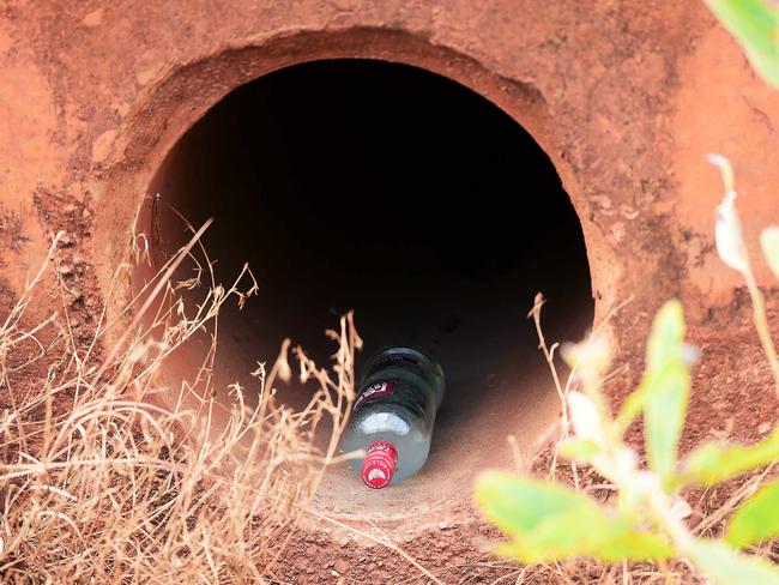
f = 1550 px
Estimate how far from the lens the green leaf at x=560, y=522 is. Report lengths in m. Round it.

0.7 metres

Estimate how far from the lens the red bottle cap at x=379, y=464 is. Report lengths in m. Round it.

1.4 metres

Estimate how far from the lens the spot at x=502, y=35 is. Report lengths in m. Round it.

1.3 metres

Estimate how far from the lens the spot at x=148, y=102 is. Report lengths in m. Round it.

1.3 metres

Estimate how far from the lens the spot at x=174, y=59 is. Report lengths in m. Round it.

1.3 metres

